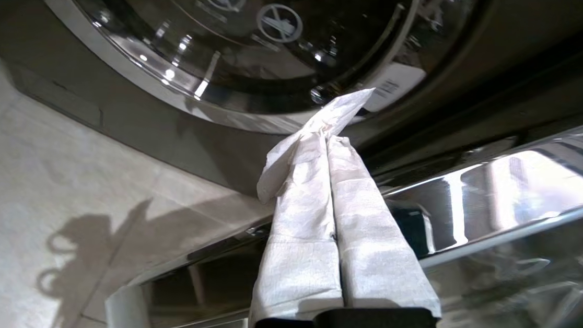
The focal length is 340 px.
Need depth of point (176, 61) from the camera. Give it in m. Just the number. 0.572
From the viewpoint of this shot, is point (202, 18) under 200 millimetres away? No
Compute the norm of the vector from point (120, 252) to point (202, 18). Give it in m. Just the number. 0.571
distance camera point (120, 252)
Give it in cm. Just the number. 78.4
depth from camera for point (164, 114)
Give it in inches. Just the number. 26.6
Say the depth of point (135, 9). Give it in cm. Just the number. 49.6
